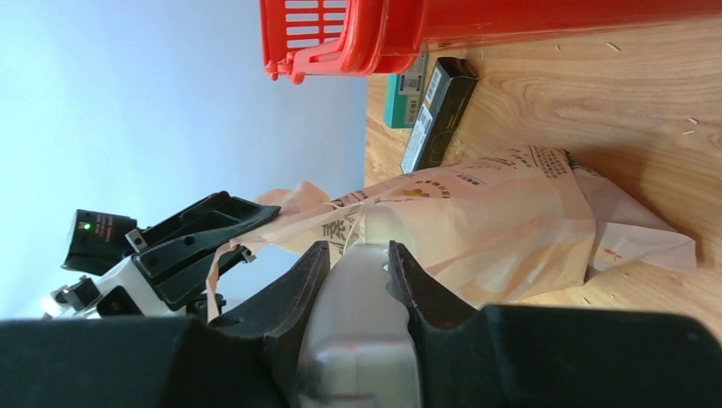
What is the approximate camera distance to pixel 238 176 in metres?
0.876

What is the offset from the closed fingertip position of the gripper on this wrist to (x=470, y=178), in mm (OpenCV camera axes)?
(85, -34, 105)

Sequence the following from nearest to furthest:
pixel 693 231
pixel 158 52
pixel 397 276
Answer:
pixel 397 276, pixel 693 231, pixel 158 52

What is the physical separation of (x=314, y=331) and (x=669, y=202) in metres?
0.282

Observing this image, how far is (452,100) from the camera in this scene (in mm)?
451

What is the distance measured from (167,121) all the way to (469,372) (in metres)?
0.879

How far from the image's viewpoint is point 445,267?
21.8cm

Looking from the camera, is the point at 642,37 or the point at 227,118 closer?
the point at 642,37

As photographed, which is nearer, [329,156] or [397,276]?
[397,276]

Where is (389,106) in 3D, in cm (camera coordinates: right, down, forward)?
(5.3, -15.6, 59.8)

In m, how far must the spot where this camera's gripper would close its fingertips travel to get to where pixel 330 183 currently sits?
0.804

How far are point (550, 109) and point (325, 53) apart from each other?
0.277 m

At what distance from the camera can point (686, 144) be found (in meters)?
0.236

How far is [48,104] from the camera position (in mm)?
717

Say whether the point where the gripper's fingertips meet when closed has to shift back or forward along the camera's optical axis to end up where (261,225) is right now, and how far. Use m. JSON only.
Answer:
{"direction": "forward", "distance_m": 0.161}

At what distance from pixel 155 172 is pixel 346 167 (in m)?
0.448

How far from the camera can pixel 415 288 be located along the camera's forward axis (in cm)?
8.9

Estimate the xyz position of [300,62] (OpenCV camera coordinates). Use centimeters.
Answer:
(-3.1, -7.5, 19.5)

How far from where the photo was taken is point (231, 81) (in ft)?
2.596

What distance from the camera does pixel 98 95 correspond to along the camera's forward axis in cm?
73.4

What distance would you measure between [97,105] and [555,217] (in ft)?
2.808

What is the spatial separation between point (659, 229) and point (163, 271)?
0.379m

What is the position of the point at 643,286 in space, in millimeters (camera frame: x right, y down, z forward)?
(214, 64, 270)

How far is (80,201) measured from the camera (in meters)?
0.801

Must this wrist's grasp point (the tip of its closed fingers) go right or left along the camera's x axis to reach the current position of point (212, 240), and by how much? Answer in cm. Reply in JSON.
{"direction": "left", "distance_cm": 11.8}

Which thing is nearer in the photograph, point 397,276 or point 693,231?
point 397,276

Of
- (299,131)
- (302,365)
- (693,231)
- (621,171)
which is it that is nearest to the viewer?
(302,365)
